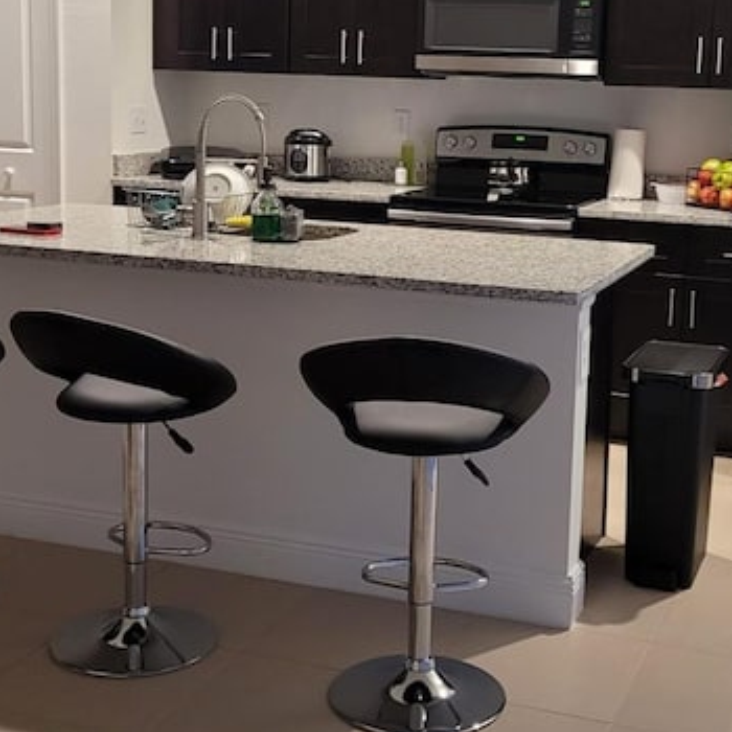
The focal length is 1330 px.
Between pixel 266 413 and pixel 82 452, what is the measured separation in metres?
0.63

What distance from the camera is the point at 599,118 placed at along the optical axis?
5536 millimetres

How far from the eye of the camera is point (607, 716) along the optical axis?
9.81ft

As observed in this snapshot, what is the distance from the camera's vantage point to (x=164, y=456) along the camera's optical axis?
386 centimetres

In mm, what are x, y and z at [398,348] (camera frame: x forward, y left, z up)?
(2646, -65, 36)

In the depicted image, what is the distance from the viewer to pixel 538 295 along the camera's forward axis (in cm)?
303

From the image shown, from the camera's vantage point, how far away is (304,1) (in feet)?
18.3

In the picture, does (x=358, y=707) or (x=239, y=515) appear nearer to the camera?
(x=358, y=707)

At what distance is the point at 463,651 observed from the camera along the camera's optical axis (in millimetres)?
3302

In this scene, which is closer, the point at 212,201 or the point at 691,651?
the point at 691,651

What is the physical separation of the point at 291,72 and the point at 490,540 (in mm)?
2861

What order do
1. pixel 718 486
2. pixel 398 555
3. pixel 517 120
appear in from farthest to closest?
pixel 517 120 → pixel 718 486 → pixel 398 555

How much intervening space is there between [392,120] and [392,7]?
0.60m

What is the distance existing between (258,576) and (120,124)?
2.67m

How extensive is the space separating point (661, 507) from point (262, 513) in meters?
1.11

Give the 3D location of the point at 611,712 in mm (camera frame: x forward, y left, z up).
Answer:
(3008, -555, -778)

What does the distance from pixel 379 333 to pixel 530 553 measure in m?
0.69

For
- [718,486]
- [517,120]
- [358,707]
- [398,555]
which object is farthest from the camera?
[517,120]

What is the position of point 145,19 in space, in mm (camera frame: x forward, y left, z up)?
(5847, 973, 1530)

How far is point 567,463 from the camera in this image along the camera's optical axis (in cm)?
338

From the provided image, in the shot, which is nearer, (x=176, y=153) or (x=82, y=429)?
(x=82, y=429)

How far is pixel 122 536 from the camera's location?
3.41m

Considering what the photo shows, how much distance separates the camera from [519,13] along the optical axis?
5.20 m
